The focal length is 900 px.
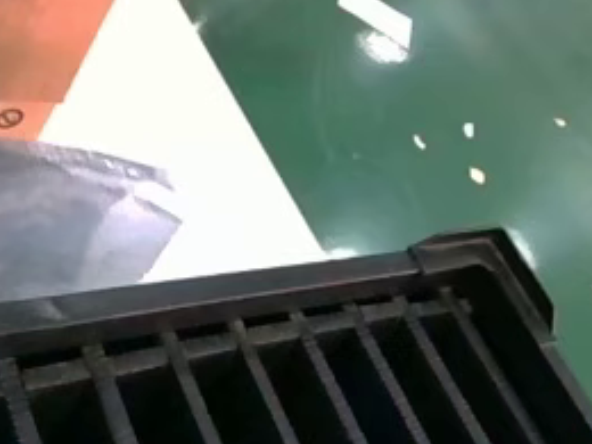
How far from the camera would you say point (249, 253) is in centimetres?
65.5

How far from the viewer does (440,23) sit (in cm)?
281.0

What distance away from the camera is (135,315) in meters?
0.382

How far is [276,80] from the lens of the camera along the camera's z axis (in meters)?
2.135

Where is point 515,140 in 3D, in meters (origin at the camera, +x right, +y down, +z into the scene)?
(0.638, -0.242, 2.596)

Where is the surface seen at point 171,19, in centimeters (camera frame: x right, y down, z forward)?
(-11.1, -18.1, 78.2)

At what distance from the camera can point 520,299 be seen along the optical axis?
1.732 feet

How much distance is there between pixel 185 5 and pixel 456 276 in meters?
1.712

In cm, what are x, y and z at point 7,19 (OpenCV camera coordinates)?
(-16.3, -11.4, 49.2)

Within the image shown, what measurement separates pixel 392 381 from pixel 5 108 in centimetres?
29.2

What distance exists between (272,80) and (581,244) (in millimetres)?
966

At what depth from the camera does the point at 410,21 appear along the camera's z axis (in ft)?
8.883

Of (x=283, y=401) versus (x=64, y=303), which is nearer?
(x=64, y=303)

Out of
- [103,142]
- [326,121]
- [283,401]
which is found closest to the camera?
[283,401]

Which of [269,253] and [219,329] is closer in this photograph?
[219,329]

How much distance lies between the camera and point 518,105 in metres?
2.744

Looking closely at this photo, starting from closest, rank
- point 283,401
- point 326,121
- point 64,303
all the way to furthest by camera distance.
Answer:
point 64,303, point 283,401, point 326,121

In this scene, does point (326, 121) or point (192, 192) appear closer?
point (192, 192)

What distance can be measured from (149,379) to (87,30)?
23.1 centimetres

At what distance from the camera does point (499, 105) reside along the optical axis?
105.42 inches

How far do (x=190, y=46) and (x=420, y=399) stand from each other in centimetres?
40.4

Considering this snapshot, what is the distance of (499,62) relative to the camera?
9.437ft

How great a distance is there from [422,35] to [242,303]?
238.0cm
